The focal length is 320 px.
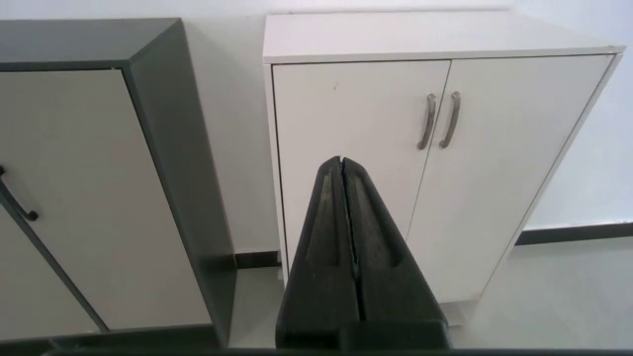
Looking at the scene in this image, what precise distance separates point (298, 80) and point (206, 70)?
0.38 m

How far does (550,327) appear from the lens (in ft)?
3.59

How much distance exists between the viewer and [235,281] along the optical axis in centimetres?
115.1

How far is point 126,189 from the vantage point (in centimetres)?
58.9

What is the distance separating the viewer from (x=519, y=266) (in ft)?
4.08

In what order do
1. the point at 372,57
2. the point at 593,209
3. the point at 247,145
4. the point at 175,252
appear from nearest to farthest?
the point at 372,57
the point at 175,252
the point at 247,145
the point at 593,209

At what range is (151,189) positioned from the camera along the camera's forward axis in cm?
59.7

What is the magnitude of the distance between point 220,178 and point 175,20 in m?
0.43

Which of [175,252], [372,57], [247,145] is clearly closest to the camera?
[372,57]

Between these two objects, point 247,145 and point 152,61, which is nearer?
point 152,61

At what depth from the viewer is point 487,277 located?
928 mm

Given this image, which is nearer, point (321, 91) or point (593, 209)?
point (321, 91)

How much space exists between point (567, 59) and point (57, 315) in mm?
1201

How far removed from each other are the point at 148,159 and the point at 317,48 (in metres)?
0.34

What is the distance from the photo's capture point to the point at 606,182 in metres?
1.17

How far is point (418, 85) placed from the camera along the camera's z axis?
523 millimetres

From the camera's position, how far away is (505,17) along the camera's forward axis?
2.312 feet

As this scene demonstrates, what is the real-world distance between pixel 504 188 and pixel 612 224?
101.0cm

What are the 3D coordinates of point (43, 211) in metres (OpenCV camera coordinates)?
(-0.504, 0.051, 0.598)

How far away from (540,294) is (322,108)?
1153 mm

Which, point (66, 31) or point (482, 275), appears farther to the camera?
point (482, 275)

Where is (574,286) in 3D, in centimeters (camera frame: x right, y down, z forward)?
(95.6, 38.1, 120.1)

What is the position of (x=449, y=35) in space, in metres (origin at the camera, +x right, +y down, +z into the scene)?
(0.237, -0.264, 0.577)
